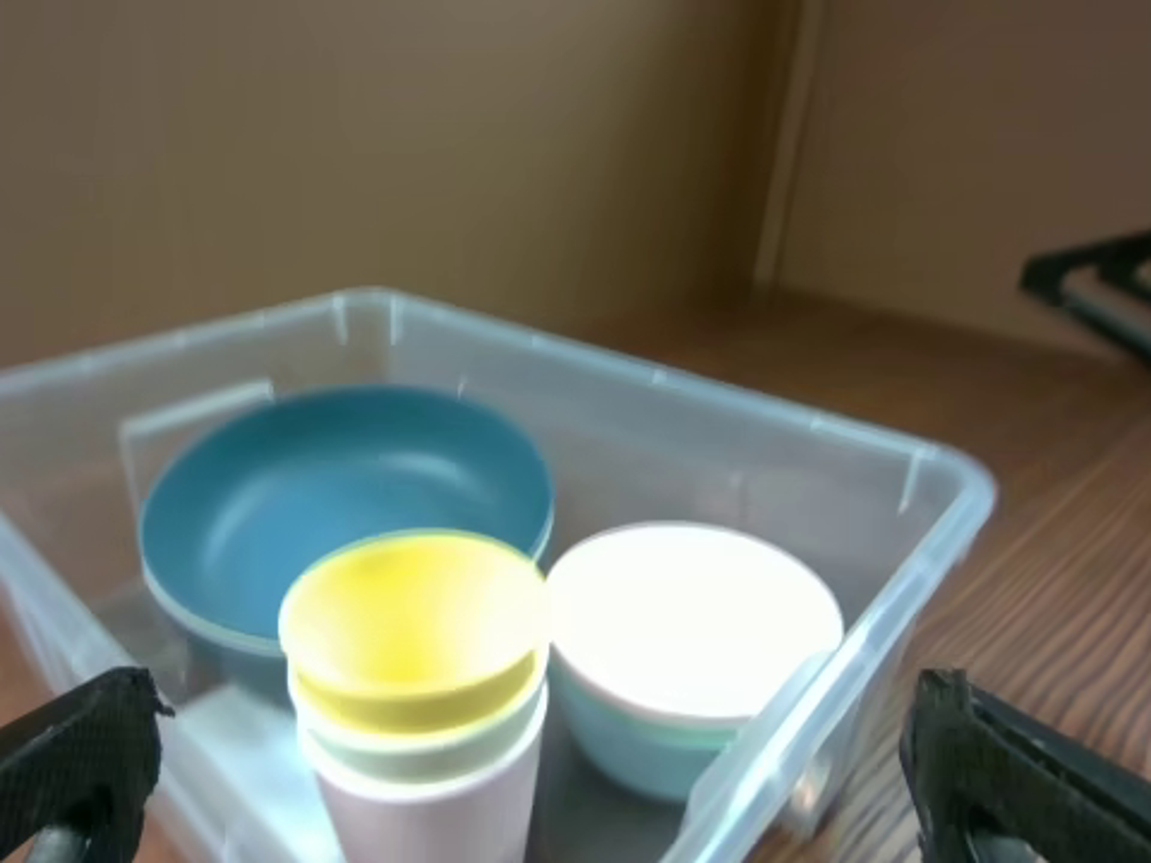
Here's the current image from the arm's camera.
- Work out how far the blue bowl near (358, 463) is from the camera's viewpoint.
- 45.1cm
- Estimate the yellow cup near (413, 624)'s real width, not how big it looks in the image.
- 7.4cm
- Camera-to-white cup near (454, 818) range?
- 21.3cm
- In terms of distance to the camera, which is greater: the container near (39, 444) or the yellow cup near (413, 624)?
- the container
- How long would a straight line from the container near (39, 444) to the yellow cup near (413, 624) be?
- 25.4cm
